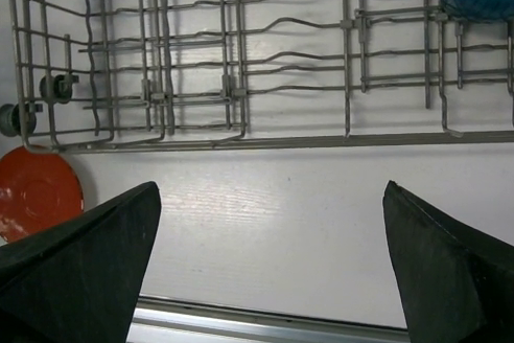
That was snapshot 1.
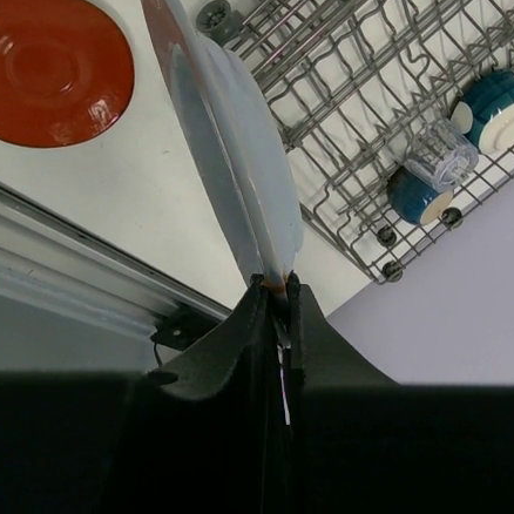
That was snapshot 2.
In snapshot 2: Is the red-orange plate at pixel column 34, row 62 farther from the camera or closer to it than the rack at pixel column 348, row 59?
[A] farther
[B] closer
B

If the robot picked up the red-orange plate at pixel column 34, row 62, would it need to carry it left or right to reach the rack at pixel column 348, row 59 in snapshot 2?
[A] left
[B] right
B

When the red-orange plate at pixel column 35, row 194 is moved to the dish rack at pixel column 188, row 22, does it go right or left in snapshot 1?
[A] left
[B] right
B

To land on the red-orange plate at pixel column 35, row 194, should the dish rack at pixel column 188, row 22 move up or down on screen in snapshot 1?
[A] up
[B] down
B

